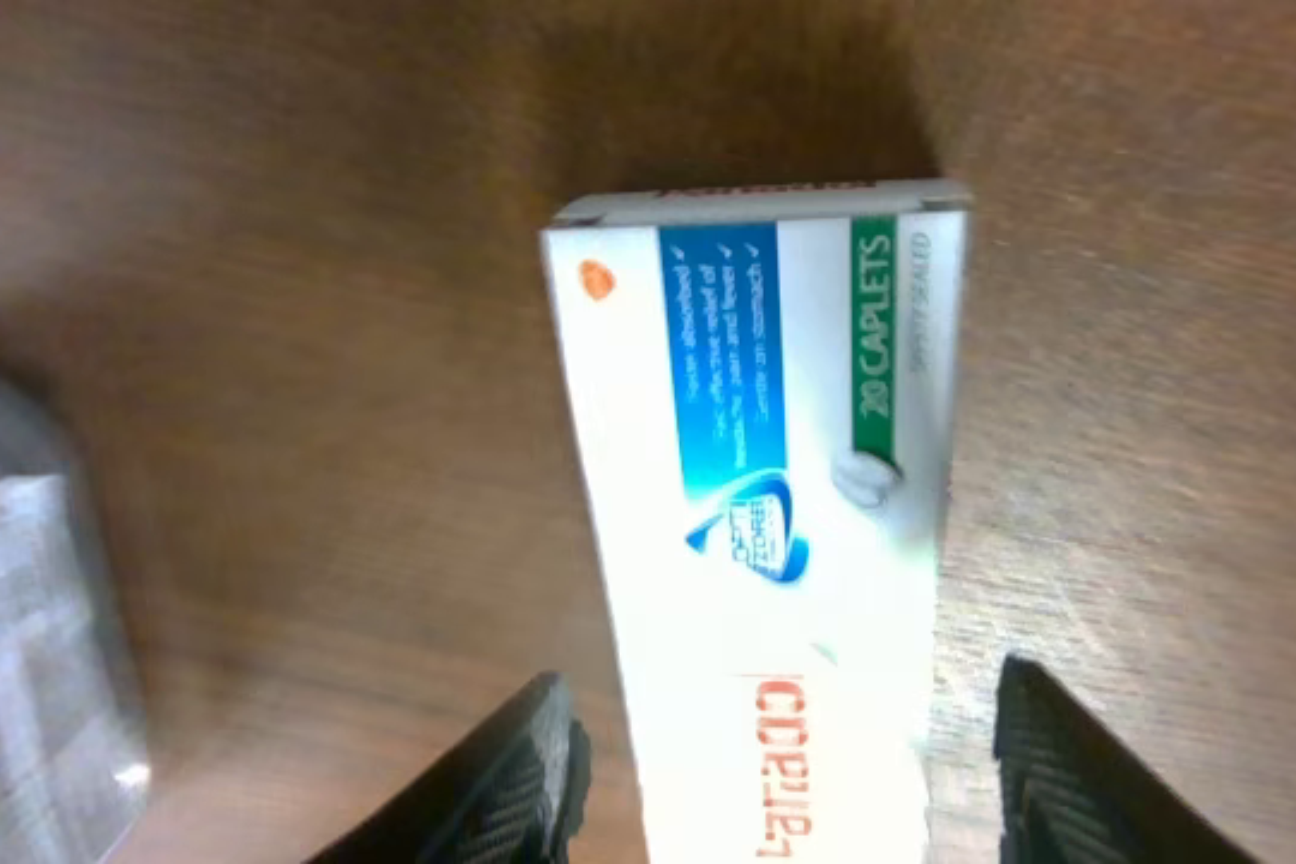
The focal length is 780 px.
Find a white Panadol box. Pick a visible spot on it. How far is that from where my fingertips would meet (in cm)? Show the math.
Where the fingertips would meet: pixel (752, 715), depth ≈ 9.5 cm
White Panadol box: pixel (757, 301), depth ≈ 8.3 cm
Forward = object depth − fingertip depth = 8.3 − 9.5 = -1.2 cm
Right of the fingertips ≈ 0.1 cm
Down from the fingertips ≈ -4.8 cm
Total distance = √(forward² + right² + down²) = √((-1.2)² + 0.1² + (-4.8)²) = 4.9 cm
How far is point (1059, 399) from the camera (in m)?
0.126
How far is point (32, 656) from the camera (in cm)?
13.4
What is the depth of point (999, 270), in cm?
11.8
